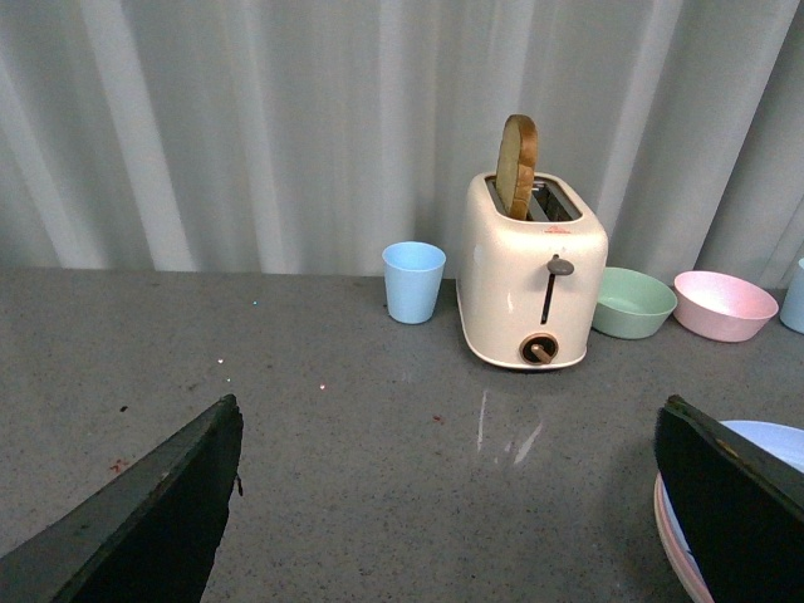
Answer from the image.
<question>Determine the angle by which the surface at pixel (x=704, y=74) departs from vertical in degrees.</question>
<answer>~1°</answer>
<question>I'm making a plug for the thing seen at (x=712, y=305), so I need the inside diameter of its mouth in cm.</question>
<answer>~12.2 cm</answer>
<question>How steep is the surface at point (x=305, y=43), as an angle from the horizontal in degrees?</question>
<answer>~83°</answer>
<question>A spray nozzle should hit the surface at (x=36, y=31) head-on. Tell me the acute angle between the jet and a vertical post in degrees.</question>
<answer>~83°</answer>
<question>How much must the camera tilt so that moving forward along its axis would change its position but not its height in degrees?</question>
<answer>~30°</answer>
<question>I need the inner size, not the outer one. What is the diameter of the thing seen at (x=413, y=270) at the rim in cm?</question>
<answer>~6.9 cm</answer>
